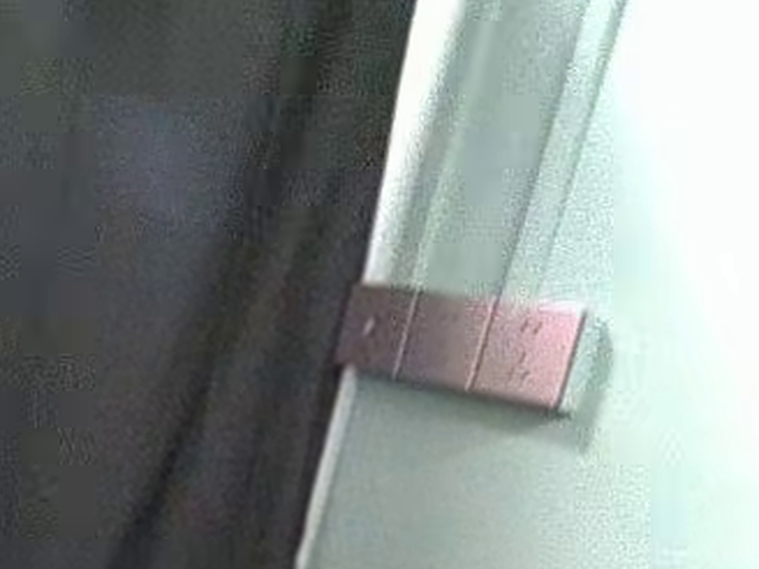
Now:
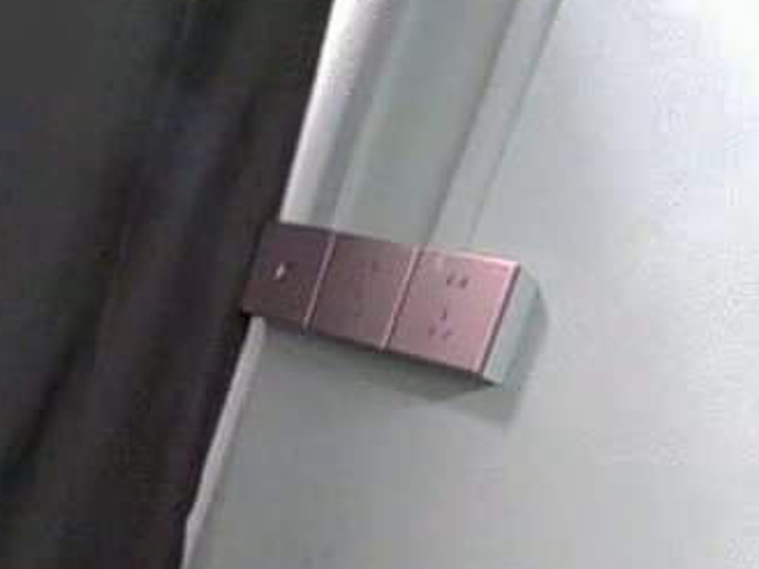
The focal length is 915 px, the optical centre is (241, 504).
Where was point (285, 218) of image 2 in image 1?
[369, 282]
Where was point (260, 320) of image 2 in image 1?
[352, 370]
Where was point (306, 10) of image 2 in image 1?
[378, 101]
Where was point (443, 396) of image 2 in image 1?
[523, 429]
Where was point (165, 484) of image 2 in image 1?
[277, 521]
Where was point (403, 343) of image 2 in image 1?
[485, 384]
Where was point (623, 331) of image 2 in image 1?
[684, 361]
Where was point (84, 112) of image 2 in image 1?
[195, 205]
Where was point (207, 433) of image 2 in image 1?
[311, 474]
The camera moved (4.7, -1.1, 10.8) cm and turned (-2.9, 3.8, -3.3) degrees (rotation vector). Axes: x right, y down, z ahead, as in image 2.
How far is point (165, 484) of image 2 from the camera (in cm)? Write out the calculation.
Same point in image 1: (277, 521)
Lens distortion: small
With the camera's turn undone = (277, 521) rotated by (2.9, -3.8, 3.3) degrees = (217, 475)
Shift in x = 217 - 165 = 52 px
Pixels from centre = 217 - 241 = -24 px
Depth = (focal length * move right - pixels from centre * move ahead) / shift = (915 * 4.7 - (-24) * 10.8) / 52 = (4300.5 - (-259.2)) / 52 = 4559.7 / 52 = 87.7 cm
